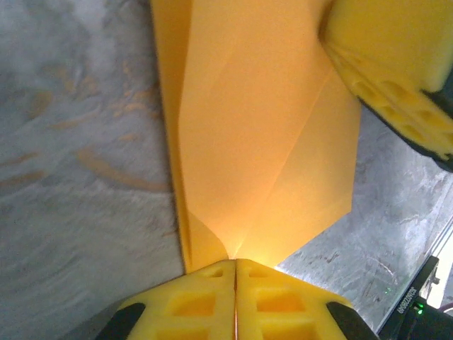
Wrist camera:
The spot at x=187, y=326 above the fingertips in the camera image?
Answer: No.
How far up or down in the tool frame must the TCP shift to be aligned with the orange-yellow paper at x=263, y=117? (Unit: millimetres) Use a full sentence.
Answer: In the gripper frame, the vertical correction needed to align with the orange-yellow paper at x=263, y=117 is 50 millimetres up.
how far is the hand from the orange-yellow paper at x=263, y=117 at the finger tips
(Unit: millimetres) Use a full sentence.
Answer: Right now, the orange-yellow paper is 53 millimetres from the gripper tips.
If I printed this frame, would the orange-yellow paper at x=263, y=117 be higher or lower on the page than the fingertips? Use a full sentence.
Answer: The orange-yellow paper at x=263, y=117 is higher in the frame.
